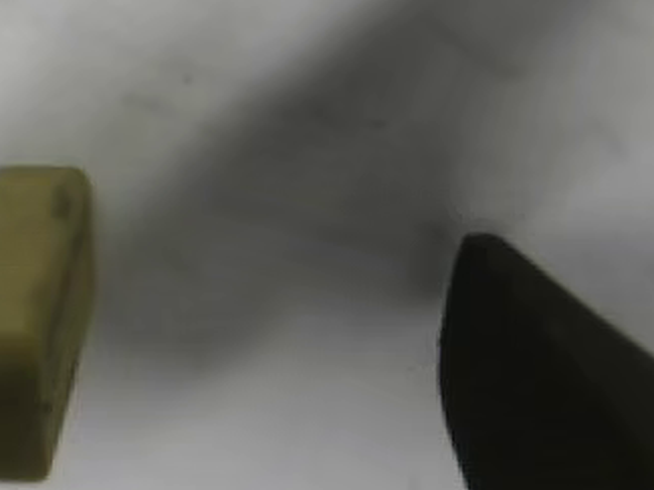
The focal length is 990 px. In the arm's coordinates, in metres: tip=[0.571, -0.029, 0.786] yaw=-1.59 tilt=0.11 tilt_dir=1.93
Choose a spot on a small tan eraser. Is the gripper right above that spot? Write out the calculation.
Small tan eraser: pixel (13, 319)
Spot straight below the gripper: (213, 269)
Gap right in the image ≈ -0.017 m
Gap up in the image ≈ 0.015 m (measured in the arm's xy plane; from this camera angle, the point appears below the landing spot)
Image right, in the arm's axes = (cos(yaw), sin(yaw)) = (cos(-1.59), sin(-1.59)) = (-0.019, -1.000)
Image up, in the arm's axes = (-sin(yaw), cos(yaw)) = (1.000, -0.019)
Move = gap right * image right + gap up * image up = -0.017 * (-0.019, -1.000) + 0.015 * (1.000, -0.019) = (0.015, 0.017) m
New position = tip + move = (0.571, -0.029) + (0.015, 0.017) = (0.586, -0.012) m
Length of the move = sqrt(0.015^2 + 0.017^2) = 0.023 m
Lined up (within 0.02 m)? 0.023 >= 0.02, so no
